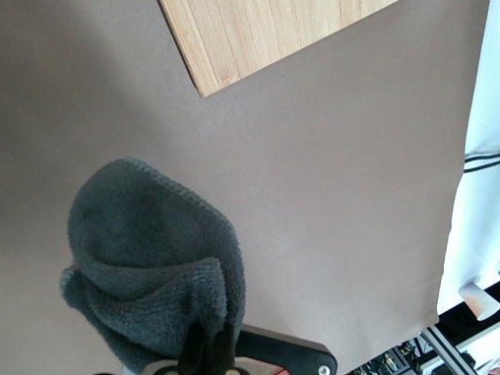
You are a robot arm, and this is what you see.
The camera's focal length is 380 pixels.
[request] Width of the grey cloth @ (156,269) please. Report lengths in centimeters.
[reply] About 8.8 cm, judging by the image.
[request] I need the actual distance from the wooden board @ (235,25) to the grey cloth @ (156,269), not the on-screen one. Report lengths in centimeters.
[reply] Somewhere around 25.8 cm.
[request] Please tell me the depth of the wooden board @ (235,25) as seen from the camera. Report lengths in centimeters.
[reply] The camera is 33.3 cm from the wooden board @ (235,25).
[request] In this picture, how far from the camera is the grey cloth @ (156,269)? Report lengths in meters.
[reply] It's 0.163 m away.
